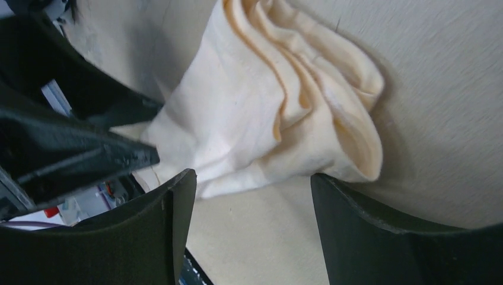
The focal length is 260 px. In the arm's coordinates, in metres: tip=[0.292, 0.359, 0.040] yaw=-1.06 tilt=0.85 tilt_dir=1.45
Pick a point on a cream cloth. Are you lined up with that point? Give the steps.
Cream cloth: pixel (263, 121)
Where the gripper would land if it went straight down: (264, 167)
Offset right in the picture ≈ 0.002 m
Offset up in the picture ≈ 0.031 m
Picture right, in the arm's axes = (cos(yaw), sin(yaw)) = (cos(-1.06), sin(-1.06)) = (0.489, -0.872)
Picture up, in the arm's axes = (-sin(yaw), cos(yaw)) = (0.872, 0.489)
Move = offset right × picture right + offset up × picture up = 0.002 × (0.489, -0.872) + 0.031 × (0.872, 0.489) = (0.028, 0.013) m
New position = tip + move = (0.292, 0.359) + (0.028, 0.013) = (0.320, 0.372) m
Distance to move = √(0.028² + 0.013²) = 0.031 m
Lined up (within 0.02 m)? 0.031 ≥ 0.02, so no
